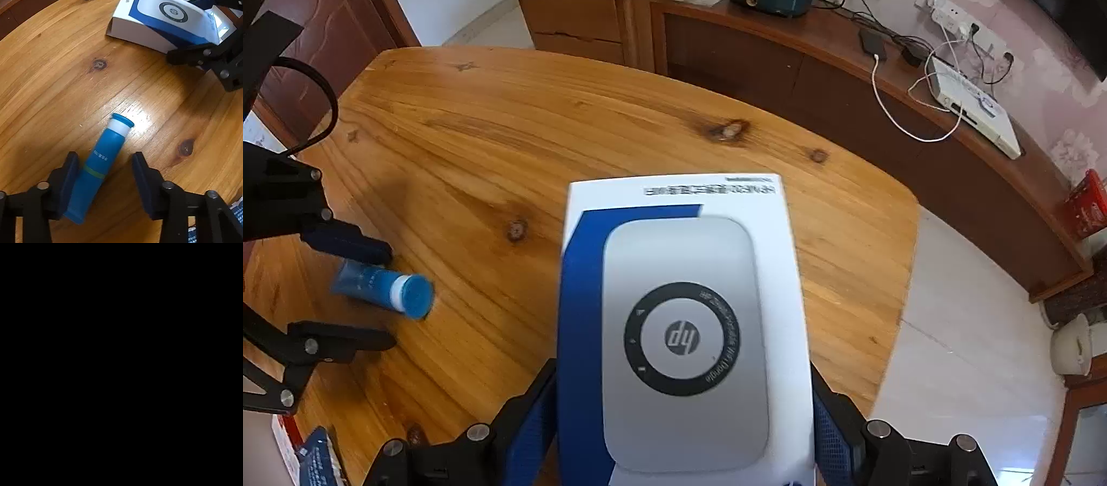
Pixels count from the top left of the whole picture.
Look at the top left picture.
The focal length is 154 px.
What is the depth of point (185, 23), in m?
0.114
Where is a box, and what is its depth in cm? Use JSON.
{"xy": [159, 17], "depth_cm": 11.3}
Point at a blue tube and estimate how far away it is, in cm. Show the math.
Pixel: (98, 165)
Opposite edges: (84, 162), (107, 174)
Span in pixels = √((107 − 84)² + (174 − 162)²) = 26 px
True span ≈ 1.9 cm
Depth = focal length × true span / span in pixels = 154 × 1.9 / 26 = 11.3 cm
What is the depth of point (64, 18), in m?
0.144
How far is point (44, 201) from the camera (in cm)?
6.5
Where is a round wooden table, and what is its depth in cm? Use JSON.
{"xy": [28, 89], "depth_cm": 12.5}
